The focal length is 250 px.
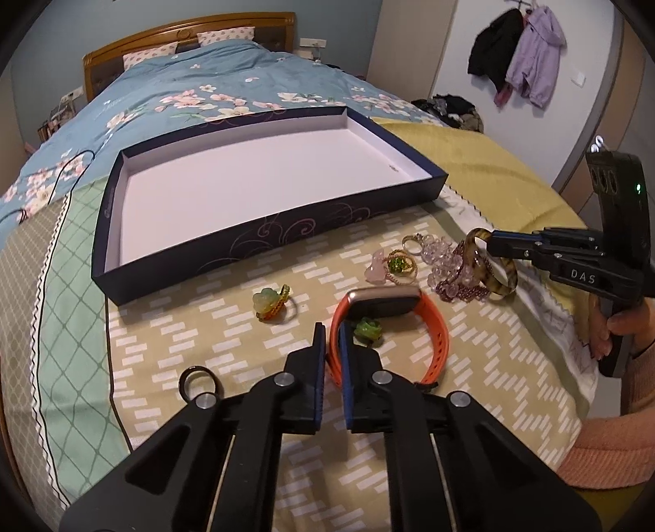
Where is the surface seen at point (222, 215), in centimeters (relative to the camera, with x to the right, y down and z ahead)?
(-8.1, -3.9, 18.3)

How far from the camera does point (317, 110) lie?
28.8 cm

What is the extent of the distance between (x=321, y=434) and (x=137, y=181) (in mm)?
276

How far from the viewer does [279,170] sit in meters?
0.230

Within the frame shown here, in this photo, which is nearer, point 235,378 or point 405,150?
point 235,378

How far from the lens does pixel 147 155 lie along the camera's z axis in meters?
0.208

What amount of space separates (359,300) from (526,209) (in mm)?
310

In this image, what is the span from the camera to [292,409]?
68 millimetres

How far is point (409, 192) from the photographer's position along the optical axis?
203 mm

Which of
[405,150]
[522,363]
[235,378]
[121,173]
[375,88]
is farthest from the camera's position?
[375,88]

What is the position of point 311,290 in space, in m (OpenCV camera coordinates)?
(-0.010, 0.015, 0.155)

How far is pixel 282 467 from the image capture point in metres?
0.090

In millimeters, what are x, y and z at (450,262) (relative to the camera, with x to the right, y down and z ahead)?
(94, -2, 180)

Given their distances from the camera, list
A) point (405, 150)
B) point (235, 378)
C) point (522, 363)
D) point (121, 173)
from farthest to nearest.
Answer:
point (405, 150)
point (121, 173)
point (522, 363)
point (235, 378)

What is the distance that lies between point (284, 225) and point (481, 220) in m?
0.205

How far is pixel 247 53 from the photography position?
1.172 meters

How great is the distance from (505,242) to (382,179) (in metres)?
0.134

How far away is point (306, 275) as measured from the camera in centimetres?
16.1

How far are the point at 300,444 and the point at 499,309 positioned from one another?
0.167 metres

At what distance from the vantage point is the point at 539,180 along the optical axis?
36.2 cm

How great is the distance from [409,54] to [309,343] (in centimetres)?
242.6

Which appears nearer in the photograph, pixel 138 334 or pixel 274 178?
pixel 138 334

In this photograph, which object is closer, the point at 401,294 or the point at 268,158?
the point at 401,294
